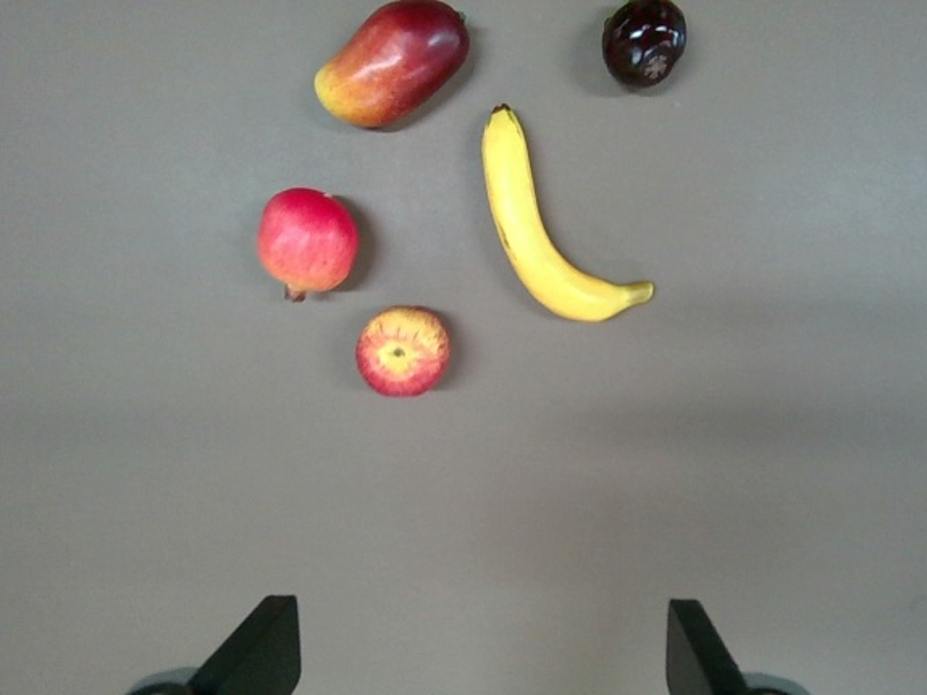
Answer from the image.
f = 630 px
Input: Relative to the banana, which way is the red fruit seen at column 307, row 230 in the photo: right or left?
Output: left
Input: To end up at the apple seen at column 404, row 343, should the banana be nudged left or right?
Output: left
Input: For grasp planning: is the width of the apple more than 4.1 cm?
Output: Yes
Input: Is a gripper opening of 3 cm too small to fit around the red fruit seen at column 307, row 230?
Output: Yes
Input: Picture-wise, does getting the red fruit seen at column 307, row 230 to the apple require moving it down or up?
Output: down
